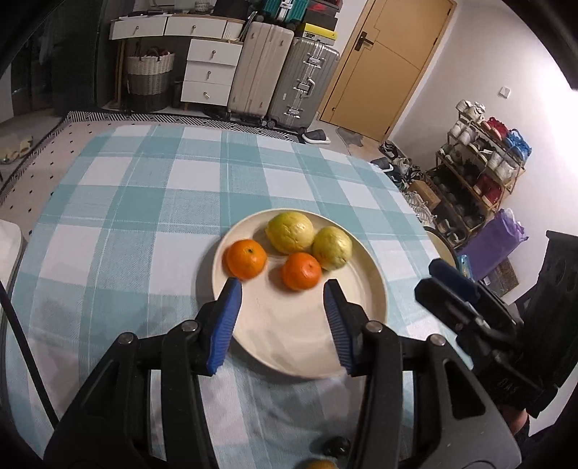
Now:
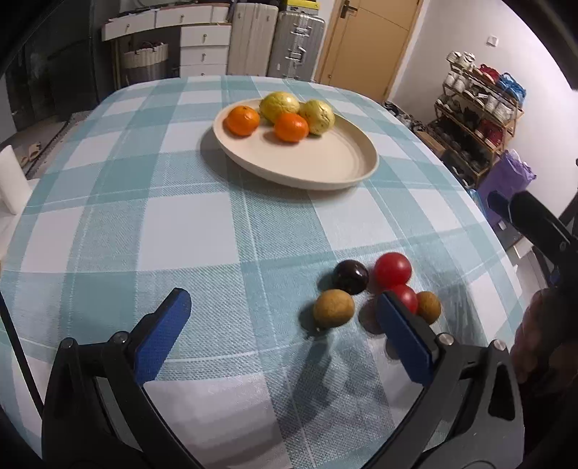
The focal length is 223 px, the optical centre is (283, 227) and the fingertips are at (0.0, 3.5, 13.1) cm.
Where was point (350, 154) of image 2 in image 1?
[358, 292]
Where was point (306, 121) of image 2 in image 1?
[319, 263]
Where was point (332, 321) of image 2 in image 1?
out of view
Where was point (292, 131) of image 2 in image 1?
[303, 284]
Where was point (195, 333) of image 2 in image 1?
out of view
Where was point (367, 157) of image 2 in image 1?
[375, 297]
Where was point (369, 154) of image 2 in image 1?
[377, 294]
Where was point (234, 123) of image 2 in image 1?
[236, 265]
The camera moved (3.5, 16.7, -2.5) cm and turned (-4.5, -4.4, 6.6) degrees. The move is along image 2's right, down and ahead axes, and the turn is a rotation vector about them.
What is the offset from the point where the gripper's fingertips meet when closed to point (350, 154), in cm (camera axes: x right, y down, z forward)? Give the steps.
In image 1: (358, 292)
Lens distortion: too large to triangulate
Estimated depth ≈ 30.5 cm
Right of the camera ≈ 9.8 cm
Down from the camera ≈ -10.7 cm
From the fingertips = (right, down, depth) - fingertips = (9.8, -10.7, 30.5) - (0.0, 3.5, 13.1) = (9.8, -14.2, 17.4) cm
Between the fingers? no
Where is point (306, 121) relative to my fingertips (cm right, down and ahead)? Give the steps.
In image 1: (319, 263)
Lens distortion: too large to triangulate
Estimated depth ≈ 30.1 cm
Right of the camera ≈ 3.4 cm
Down from the camera ≈ -15.6 cm
From the fingertips = (right, down, depth) - fingertips = (3.4, -15.6, 30.1) - (0.0, 3.5, 13.1) = (3.4, -19.1, 17.0) cm
Between the fingers? no
